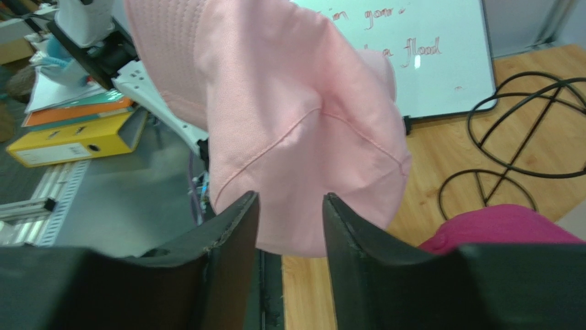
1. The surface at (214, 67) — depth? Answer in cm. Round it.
17 cm
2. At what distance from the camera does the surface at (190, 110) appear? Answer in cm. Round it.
23 cm
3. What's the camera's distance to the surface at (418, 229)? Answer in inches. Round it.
19 in
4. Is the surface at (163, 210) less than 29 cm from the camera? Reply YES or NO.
NO
